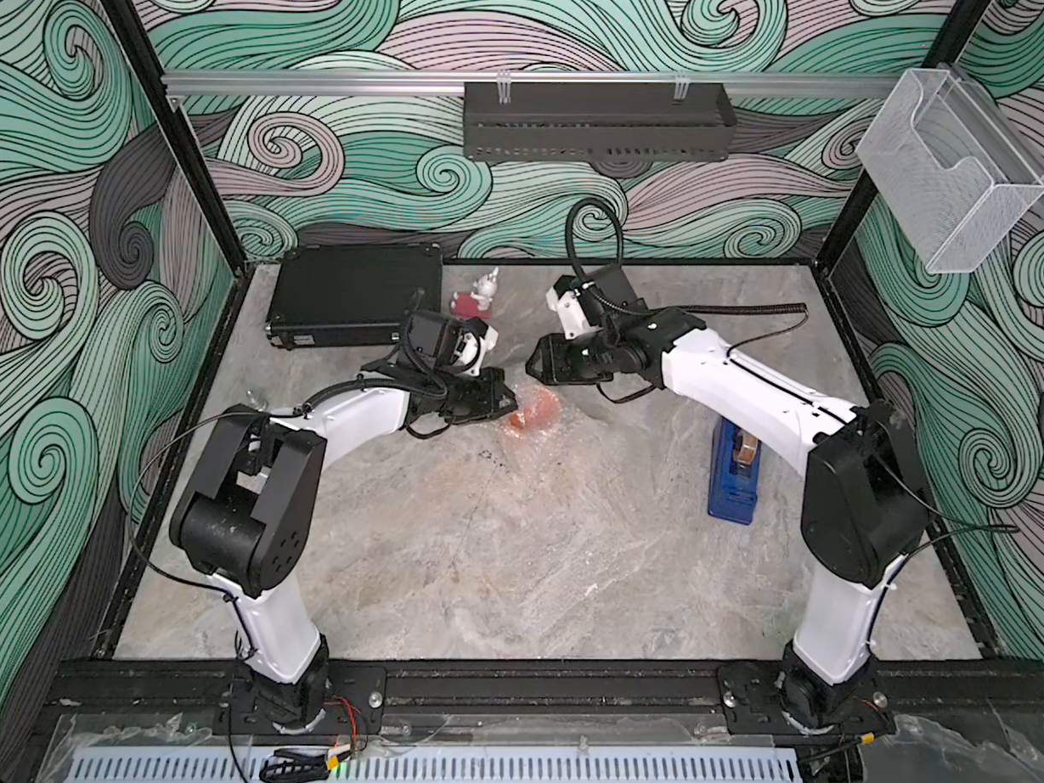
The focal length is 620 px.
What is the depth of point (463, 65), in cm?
96.9
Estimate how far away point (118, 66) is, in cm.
90.2
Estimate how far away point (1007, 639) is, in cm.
82.9
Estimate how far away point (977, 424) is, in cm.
89.1
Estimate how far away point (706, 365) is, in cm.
59.6
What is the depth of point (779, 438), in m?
0.54
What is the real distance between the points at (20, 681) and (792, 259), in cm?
138.8
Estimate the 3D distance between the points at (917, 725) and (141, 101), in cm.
134.9
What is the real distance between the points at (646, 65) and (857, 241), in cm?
56.1
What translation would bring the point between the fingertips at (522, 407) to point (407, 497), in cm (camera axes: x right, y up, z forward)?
-17.2, -13.6, 0.9
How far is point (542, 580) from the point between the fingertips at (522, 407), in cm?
23.8
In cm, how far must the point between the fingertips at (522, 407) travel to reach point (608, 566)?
25.0
